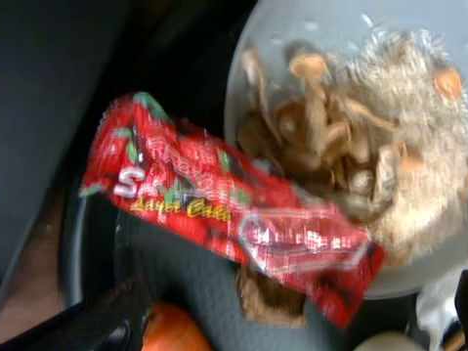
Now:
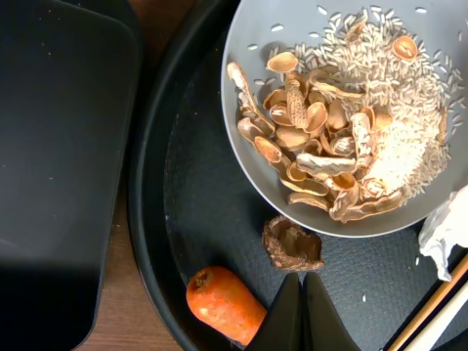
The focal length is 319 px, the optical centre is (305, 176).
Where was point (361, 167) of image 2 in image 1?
[375, 213]
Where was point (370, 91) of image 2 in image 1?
[403, 123]
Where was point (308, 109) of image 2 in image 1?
[328, 128]
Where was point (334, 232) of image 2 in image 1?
hidden
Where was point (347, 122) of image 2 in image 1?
[371, 154]
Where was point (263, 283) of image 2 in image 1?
[224, 330]
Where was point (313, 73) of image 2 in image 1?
[341, 88]
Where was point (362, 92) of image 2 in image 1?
[395, 121]
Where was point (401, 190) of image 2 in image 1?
[409, 246]
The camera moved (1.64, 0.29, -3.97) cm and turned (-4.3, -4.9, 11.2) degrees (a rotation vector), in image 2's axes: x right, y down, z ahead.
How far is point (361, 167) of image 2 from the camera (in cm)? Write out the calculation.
Match in image 1: (375, 213)
Lens distortion: small
With the camera's turn undone = (375, 213) rotated by (4.3, 4.9, -11.2) degrees = (407, 172)
Disparity in x = 407 - 361 = 46 px
Pixels from centre = 407 - 305 = 102 px
Depth = (focal length * move right - pixels from centre * move ahead) / disparity = (319 * 1.64 - 102 * (-3.97)) / 46 = (523.16 - (-404.94)) / 46 = 928.1 / 46 = 20.2 cm
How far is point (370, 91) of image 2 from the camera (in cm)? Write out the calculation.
Match in image 1: (403, 123)
Lens distortion: small
With the camera's turn undone = (403, 123) rotated by (4.3, 4.9, -11.2) degrees = (420, 74)
Disparity in x = 420 - 370 = 50 px
Pixels from centre = 420 - 305 = 115 px
Depth = (focal length * move right - pixels from centre * move ahead) / disparity = (319 * 1.64 - 115 * (-3.97)) / 50 = (523.16 - (-456.55)) / 50 = 979.71 / 50 = 19.6 cm
